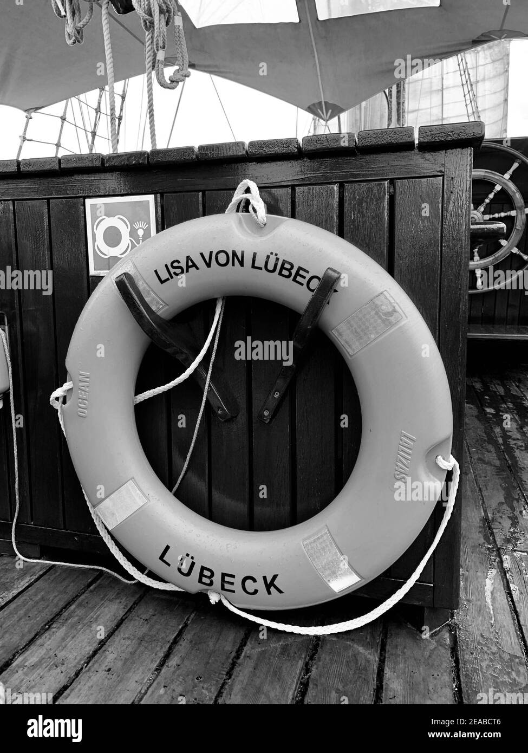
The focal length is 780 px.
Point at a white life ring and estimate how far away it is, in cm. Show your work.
Pixel: (374, 374)
Edge pixels: (145, 244), (374, 575)
Size in pixels = sqrt((374 - 145)^2 + (575 - 244)^2) = 402 px
True size ≈ 75.0 cm
Depth = focal length * true size / size in pixels = 780 * 75.0 / 402 = 145.5 cm
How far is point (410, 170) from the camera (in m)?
1.429
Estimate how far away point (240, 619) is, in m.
1.574
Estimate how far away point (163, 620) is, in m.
1.577
